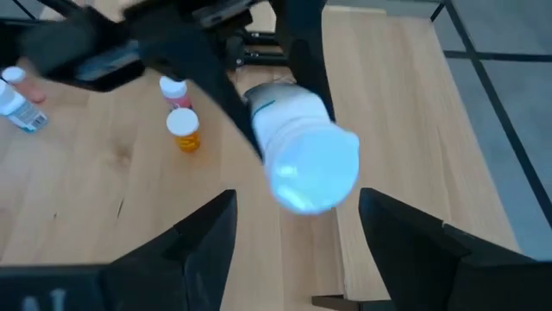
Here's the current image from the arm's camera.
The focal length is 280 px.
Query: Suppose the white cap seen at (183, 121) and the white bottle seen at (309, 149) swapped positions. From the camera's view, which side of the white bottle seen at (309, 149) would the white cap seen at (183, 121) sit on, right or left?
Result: right
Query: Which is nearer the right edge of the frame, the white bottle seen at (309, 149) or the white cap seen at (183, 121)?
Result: the white bottle
